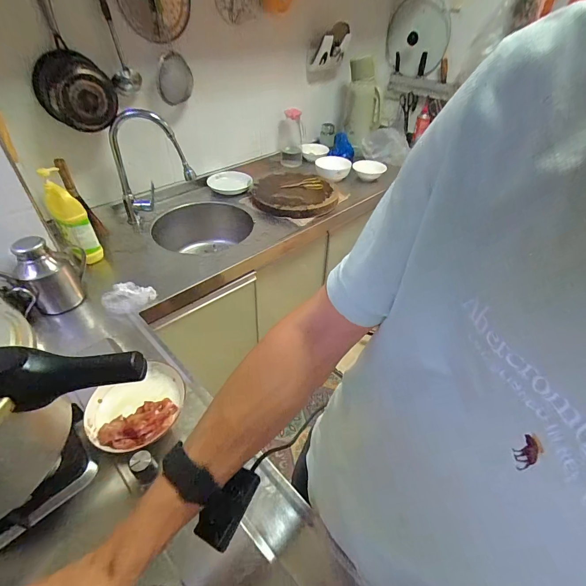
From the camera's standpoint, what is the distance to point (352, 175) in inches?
57.58

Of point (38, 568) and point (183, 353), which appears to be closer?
point (38, 568)

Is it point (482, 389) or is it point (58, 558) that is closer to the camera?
point (482, 389)

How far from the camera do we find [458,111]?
0.773 ft

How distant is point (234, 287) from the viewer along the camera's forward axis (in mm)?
1076

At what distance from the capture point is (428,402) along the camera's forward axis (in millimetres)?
339

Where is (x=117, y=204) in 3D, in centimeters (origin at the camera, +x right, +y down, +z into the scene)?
(-61.5, -30.9, 117.1)

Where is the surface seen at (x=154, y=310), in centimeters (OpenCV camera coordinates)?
(-37.7, 4.8, 91.3)

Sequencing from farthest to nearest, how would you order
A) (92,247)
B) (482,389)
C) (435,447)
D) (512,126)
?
1. (92,247)
2. (435,447)
3. (482,389)
4. (512,126)

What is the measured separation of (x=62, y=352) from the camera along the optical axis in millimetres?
901

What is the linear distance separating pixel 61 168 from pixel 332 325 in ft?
3.417

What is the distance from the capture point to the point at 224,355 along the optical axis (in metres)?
1.117

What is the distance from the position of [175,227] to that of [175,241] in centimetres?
6.9

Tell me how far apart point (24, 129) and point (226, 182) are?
64.9 cm

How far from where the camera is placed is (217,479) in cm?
30.7

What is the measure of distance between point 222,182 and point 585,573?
139.4cm

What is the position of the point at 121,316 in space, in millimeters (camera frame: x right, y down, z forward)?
(-439, 59, 856)

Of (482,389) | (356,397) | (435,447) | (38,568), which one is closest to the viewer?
(482,389)

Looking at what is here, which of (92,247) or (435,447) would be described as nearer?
(435,447)

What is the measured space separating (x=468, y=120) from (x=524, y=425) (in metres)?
0.228

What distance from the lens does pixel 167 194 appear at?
1.280m

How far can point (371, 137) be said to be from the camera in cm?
159.0

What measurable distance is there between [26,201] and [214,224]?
2.118 feet
